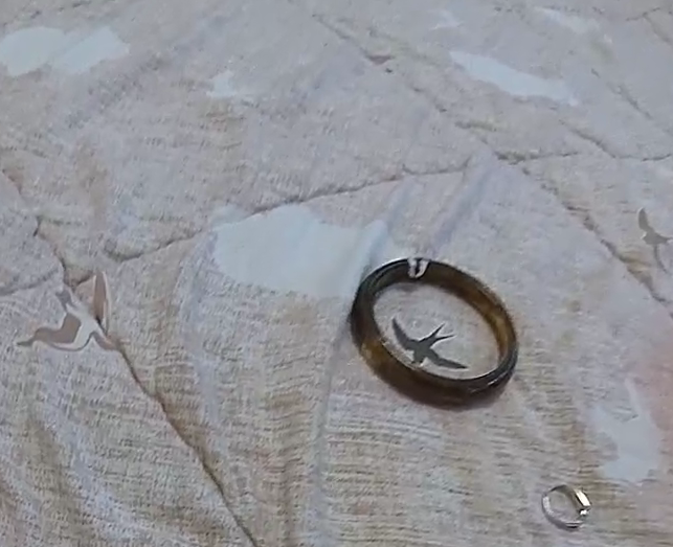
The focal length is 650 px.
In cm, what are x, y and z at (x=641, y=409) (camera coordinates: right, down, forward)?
(14.6, 6.0, 28.0)

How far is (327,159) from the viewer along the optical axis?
0.354m

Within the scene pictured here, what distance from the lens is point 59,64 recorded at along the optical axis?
0.379m

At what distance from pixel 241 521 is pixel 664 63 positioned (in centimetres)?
85.5

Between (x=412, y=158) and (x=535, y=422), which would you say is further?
(x=412, y=158)

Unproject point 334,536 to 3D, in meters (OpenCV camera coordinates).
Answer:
(-0.002, 0.088, 0.205)

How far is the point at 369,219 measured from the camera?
0.323 metres

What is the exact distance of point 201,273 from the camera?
0.272m

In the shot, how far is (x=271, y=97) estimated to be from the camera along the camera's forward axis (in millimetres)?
389

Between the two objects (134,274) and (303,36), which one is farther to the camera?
(303,36)

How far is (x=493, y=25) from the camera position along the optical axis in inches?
25.24

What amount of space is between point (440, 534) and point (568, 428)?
0.084 metres

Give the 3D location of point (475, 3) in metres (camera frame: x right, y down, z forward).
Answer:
(0.145, -0.319, 0.687)

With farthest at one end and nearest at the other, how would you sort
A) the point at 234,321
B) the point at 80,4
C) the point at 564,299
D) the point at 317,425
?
the point at 80,4, the point at 564,299, the point at 234,321, the point at 317,425

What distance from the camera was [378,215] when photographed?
1.071 ft

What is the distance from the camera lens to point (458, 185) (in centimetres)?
37.0

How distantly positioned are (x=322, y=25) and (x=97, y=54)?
0.189 meters

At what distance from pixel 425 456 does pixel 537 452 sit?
0.052m

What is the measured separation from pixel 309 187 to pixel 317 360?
0.365 feet

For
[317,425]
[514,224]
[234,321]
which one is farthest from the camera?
[514,224]

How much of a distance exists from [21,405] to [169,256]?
0.093 meters

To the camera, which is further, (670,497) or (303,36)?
(303,36)

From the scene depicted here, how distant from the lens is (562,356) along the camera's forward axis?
28.9cm
